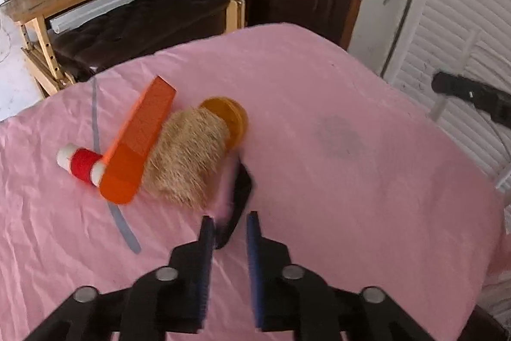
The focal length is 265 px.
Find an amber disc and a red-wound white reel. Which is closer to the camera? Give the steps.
Amber disc: pixel (227, 118), depth ≈ 19.1 cm
Red-wound white reel: pixel (82, 165), depth ≈ 16.8 cm
Comparison: 16.8 < 19.1
Answer: red-wound white reel
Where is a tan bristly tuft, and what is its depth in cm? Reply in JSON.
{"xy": [184, 160], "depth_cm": 15.2}
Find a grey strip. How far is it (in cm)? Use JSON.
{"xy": [124, 225], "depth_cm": 15.6}
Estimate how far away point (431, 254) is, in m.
0.140
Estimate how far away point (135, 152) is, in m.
0.152
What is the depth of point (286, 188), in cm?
17.7
